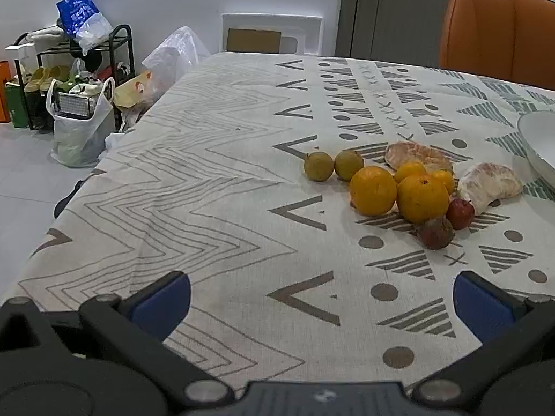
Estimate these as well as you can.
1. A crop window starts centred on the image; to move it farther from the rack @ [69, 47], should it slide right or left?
Right.
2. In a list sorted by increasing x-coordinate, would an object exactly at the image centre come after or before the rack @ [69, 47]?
After.
